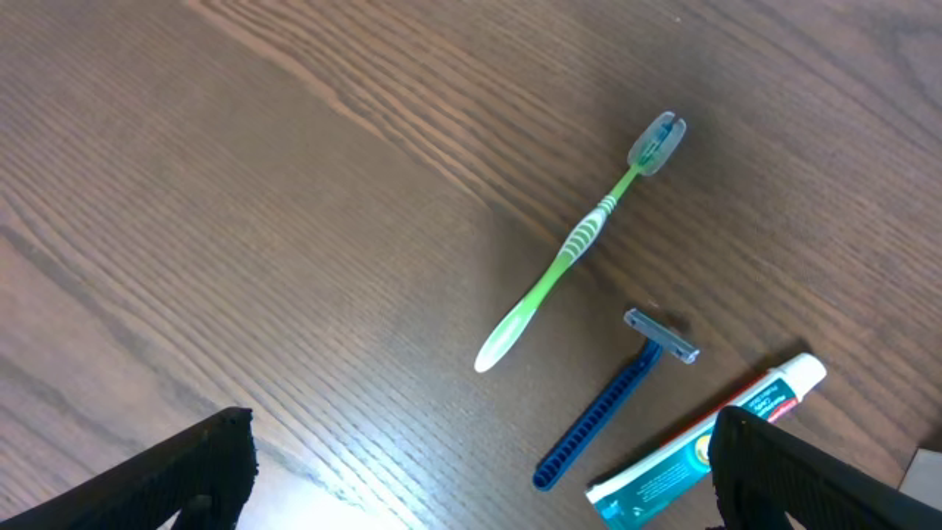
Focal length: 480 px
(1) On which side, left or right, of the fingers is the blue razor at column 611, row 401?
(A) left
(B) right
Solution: (B) right
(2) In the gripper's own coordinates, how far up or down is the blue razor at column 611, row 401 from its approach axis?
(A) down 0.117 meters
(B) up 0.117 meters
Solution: (A) down 0.117 meters
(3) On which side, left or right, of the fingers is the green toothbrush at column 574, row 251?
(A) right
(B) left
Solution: (A) right
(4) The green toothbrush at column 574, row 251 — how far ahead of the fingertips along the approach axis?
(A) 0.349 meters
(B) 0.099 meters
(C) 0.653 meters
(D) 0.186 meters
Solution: (D) 0.186 meters
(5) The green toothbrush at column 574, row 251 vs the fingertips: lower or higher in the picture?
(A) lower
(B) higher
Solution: (B) higher
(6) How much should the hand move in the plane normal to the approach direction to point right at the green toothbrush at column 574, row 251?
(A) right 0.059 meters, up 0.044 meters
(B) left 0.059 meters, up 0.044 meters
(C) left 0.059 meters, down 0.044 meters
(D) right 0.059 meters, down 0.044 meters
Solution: (D) right 0.059 meters, down 0.044 meters
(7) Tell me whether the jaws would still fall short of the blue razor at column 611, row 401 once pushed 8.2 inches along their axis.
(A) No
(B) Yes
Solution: (A) No
